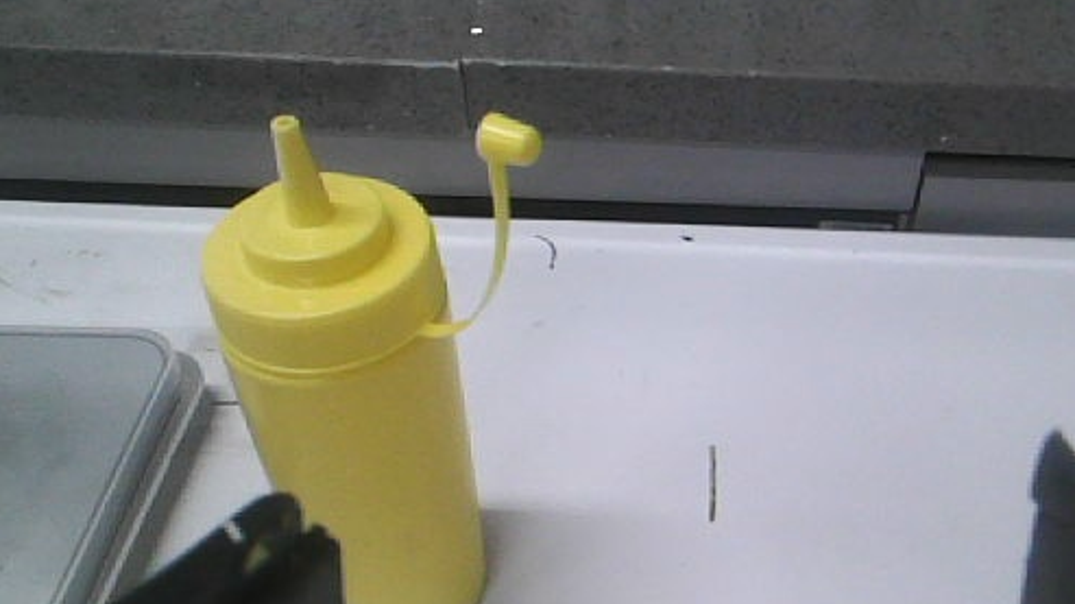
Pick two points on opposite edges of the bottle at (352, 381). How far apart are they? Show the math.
True size ≈ 5.7 cm
Endpoints: (248, 418), (454, 347)
Size in the image = sqrt((454 - 248)^2 + (418 - 347)^2) = 218 px
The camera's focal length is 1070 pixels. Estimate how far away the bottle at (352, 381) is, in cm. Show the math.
Distance from the camera = focal length * true size / size in the image = 1070 * 5.7 / 218 = 28.0 cm
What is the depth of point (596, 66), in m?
0.49
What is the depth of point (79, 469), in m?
0.39
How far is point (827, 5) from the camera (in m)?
0.54
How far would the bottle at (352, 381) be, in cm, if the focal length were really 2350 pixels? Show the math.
Distance from the camera = focal length * true size / size in the image = 2350 * 5.7 / 218 = 61.4 cm
